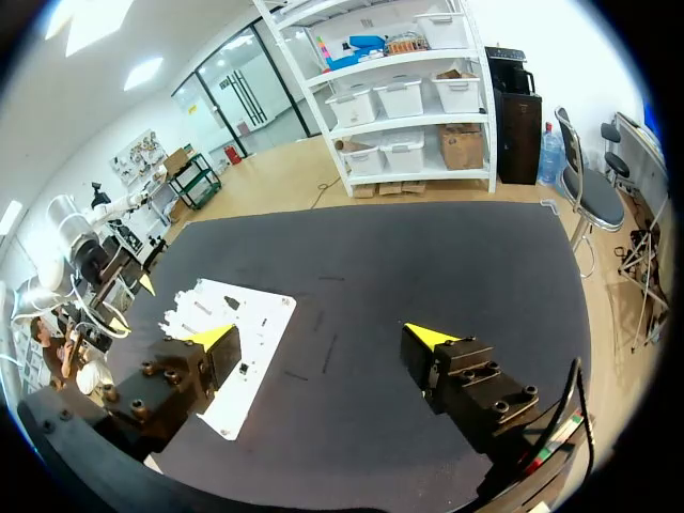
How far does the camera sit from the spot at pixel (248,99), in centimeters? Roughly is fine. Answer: 281 cm
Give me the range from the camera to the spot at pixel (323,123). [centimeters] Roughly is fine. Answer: 134 cm
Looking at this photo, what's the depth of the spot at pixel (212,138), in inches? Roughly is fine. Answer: 137 in
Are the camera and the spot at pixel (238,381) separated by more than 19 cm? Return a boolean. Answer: true
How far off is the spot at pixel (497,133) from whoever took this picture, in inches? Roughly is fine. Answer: 40 in
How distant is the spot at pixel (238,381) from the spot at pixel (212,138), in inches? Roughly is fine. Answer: 176 in
